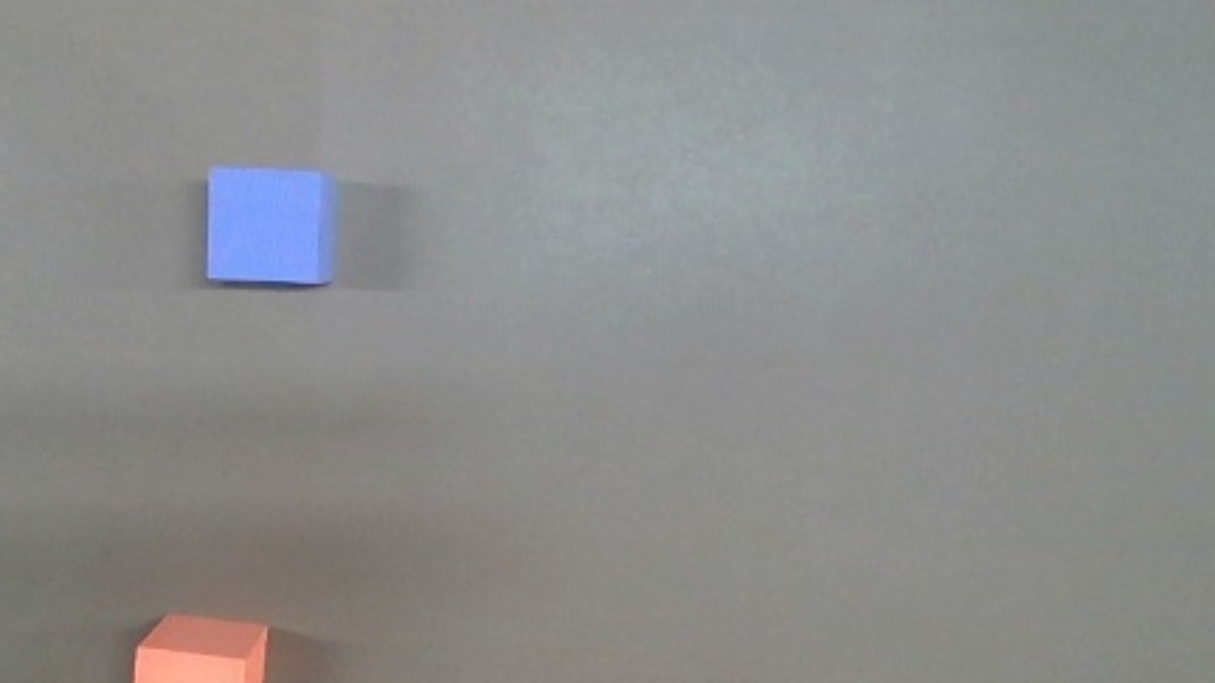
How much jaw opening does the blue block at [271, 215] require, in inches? It measures about 2.6 in.
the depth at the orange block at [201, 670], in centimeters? 59.4 cm from the camera.
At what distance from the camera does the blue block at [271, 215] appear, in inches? About 22.6 in.
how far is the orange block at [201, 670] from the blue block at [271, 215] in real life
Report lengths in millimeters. ~251 mm
